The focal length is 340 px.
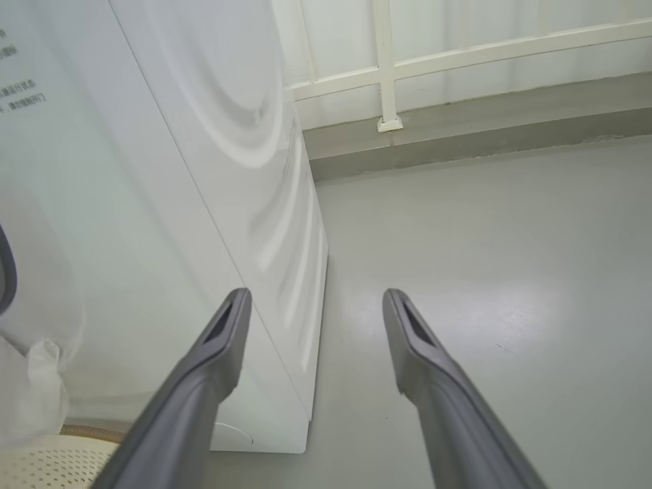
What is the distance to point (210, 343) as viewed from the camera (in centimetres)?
7.9

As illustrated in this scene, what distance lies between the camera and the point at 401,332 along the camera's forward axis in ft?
0.28

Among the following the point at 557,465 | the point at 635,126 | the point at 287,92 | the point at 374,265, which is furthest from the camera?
the point at 635,126

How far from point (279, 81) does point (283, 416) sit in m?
0.43

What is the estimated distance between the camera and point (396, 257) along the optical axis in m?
0.68

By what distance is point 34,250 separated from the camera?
0.750 feet

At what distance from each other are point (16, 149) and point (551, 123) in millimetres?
1029

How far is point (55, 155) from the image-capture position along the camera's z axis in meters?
0.16

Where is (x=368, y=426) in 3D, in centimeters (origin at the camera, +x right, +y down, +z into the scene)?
(5.6, 24.3, 44.5)

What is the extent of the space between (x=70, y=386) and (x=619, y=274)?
780 mm

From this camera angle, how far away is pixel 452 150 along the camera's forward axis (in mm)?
901

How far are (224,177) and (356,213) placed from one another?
22.95 inches

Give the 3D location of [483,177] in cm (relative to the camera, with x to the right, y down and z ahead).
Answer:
(38.5, -16.4, 83.6)

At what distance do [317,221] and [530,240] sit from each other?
0.41 meters

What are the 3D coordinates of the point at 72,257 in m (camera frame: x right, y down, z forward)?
(-0.163, 0.008, 0.202)

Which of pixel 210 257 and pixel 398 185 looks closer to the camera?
pixel 210 257

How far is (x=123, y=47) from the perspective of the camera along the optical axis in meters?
0.16

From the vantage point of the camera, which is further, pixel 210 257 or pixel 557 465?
pixel 557 465

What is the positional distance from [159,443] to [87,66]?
0.16 m

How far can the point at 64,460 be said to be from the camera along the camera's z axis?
402mm

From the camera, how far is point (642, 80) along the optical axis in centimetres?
90.7

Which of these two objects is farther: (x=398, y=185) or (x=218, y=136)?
(x=398, y=185)

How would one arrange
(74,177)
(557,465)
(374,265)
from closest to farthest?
(74,177), (557,465), (374,265)
